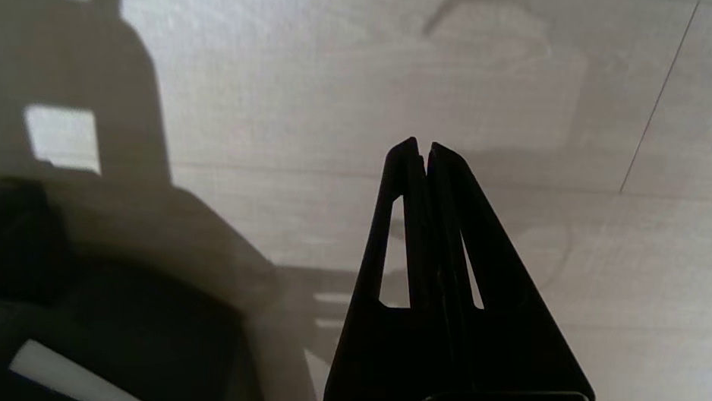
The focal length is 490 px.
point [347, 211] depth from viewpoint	51.1 centimeters
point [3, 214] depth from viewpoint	44.1 centimeters
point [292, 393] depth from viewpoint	67.7 centimeters
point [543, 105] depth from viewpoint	43.5 centimeters
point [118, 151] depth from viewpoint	48.4 centimeters
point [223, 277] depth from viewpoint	57.0 centimeters
